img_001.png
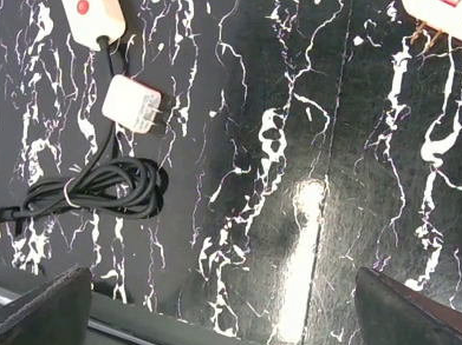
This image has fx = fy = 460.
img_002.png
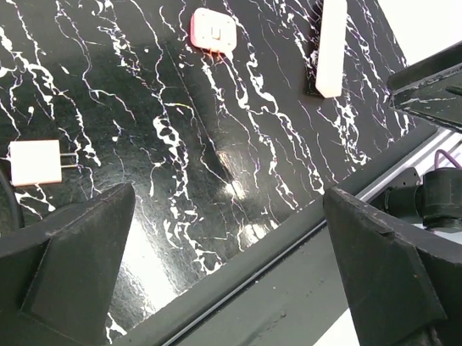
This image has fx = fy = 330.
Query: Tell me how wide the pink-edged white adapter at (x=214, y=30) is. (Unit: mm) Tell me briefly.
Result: Something like 69 mm.
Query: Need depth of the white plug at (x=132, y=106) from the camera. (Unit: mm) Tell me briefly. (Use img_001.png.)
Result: Depth: 427 mm.
